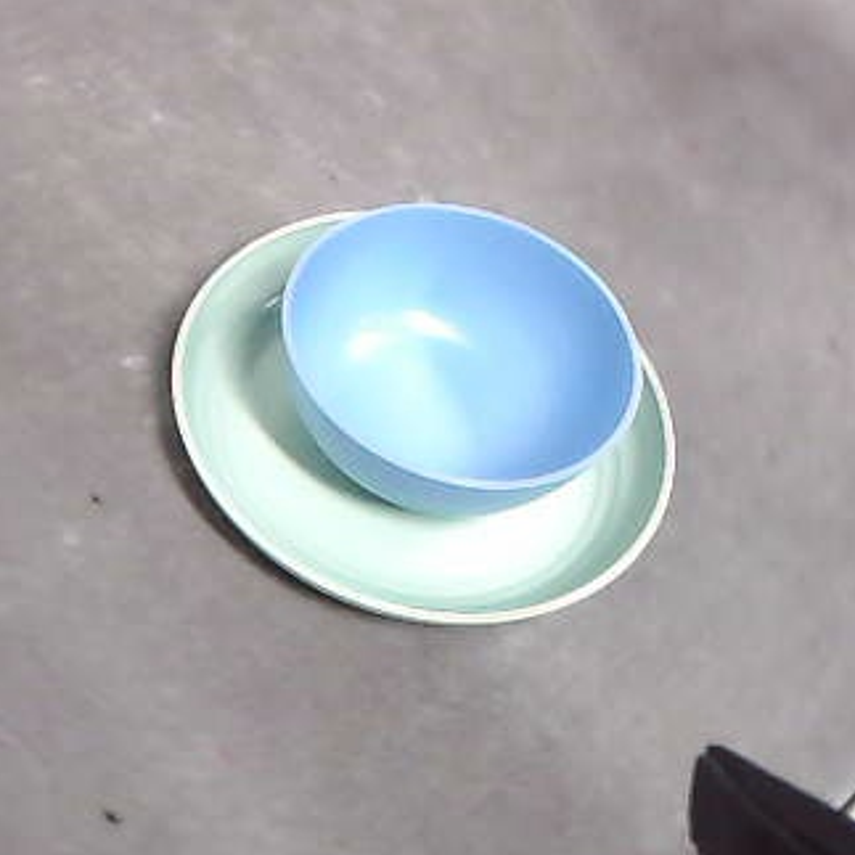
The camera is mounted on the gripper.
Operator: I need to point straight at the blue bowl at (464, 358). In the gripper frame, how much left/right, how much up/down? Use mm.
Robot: 87 mm to the right, 50 mm down
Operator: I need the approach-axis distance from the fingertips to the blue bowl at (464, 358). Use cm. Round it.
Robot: 39 cm
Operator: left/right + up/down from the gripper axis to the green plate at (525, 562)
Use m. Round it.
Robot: 0.10 m to the right, 0.11 m down
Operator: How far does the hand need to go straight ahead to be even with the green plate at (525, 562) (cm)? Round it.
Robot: 32 cm
